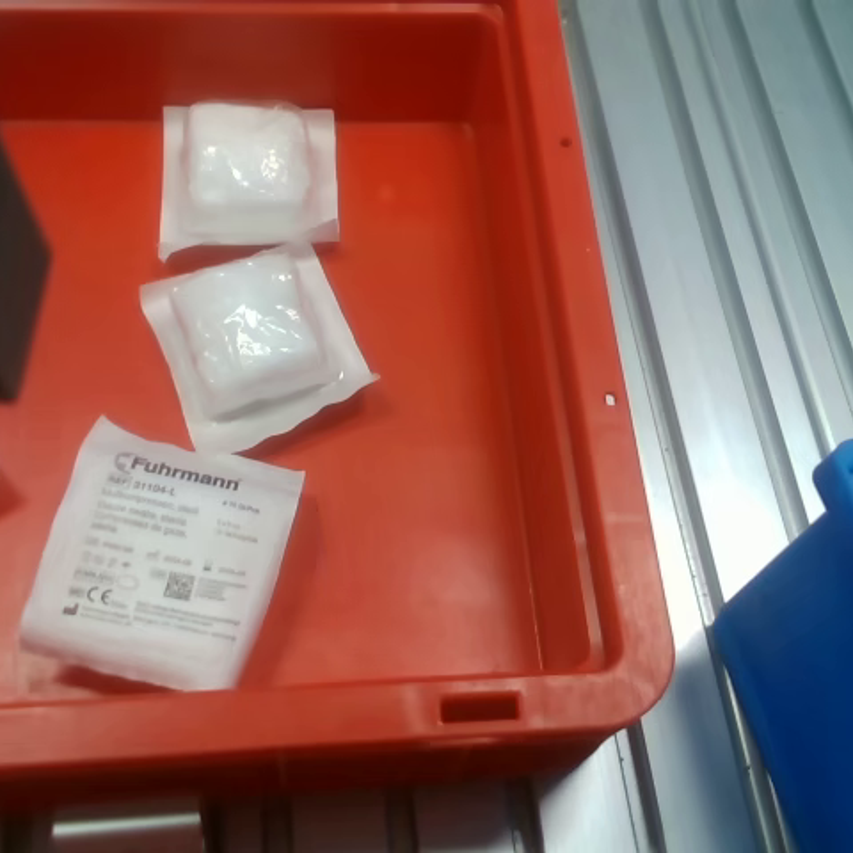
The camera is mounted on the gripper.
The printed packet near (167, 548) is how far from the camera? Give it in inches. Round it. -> 14 in.
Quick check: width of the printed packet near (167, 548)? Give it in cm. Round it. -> 7 cm.
